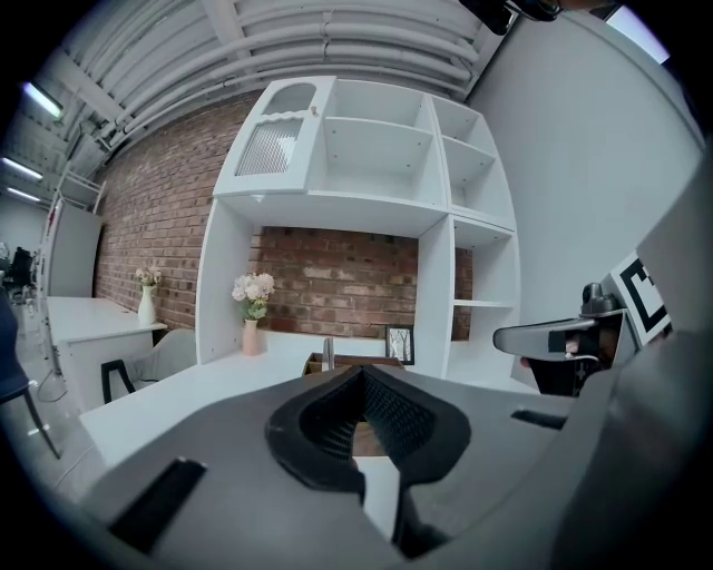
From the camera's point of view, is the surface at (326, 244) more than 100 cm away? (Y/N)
N.
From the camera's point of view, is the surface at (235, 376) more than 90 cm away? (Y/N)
N.
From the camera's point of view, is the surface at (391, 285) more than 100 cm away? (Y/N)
N.
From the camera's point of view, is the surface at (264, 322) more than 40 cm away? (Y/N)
Y.
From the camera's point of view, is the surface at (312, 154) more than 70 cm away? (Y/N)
N.
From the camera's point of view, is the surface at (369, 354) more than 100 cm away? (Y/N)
N.
